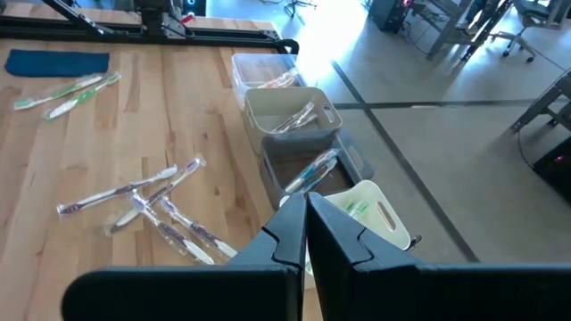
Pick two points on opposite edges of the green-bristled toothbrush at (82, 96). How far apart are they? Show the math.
True size ≈ 18.5 cm
Edges: (44, 118), (120, 76)
Apparent size = √((120 − 44)² + (118 − 76)²) = 87 px
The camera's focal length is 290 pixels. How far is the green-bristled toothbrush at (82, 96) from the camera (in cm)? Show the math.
Distance from the camera = focal length × true size / apparent size = 290 × 18.5 / 87 = 61.7 cm
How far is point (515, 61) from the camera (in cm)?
367.6
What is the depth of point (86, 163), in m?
0.518
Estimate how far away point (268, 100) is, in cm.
66.2
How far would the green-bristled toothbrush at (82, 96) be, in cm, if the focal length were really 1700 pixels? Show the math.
Distance from the camera = focal length × true size / apparent size = 1700 × 18.5 / 87 = 361.5 cm
